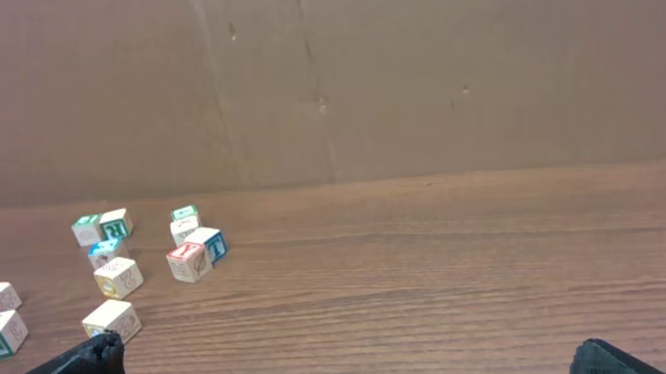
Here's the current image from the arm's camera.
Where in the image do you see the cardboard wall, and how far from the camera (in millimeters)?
<474, 61>, 545 millimeters
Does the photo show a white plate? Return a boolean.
False
